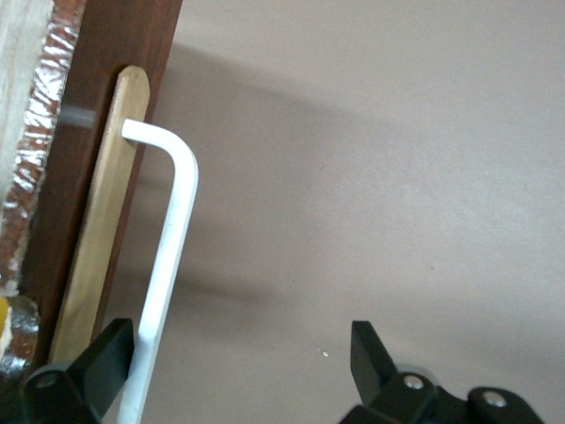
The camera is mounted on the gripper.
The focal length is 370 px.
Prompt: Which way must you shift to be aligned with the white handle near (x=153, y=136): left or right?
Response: left

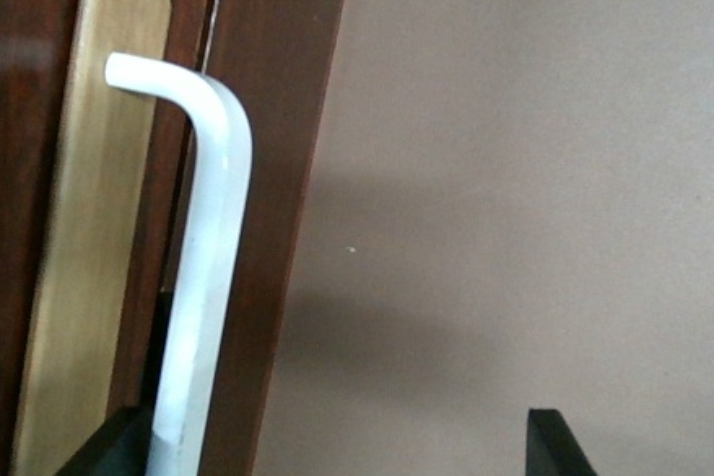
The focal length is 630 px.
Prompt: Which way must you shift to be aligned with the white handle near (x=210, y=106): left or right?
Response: left

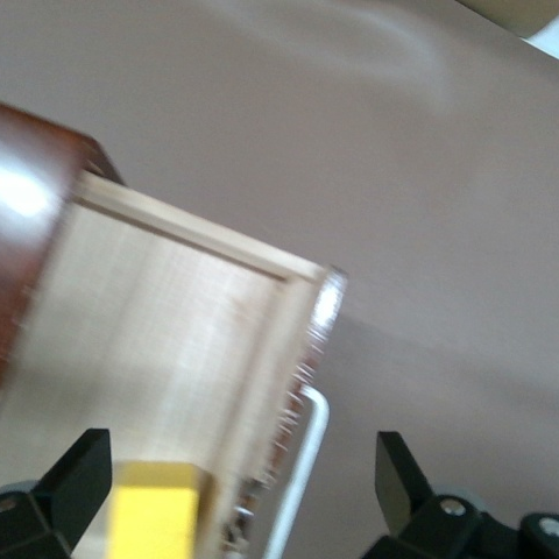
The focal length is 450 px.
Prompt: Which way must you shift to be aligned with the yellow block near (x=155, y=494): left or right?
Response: left

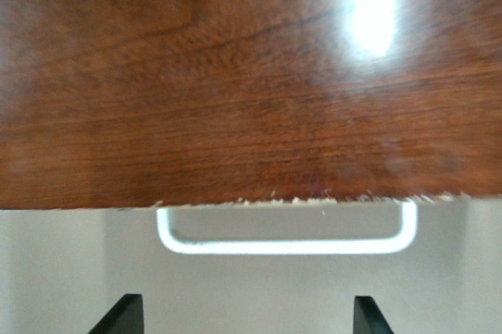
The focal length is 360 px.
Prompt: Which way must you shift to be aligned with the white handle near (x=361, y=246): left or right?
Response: right

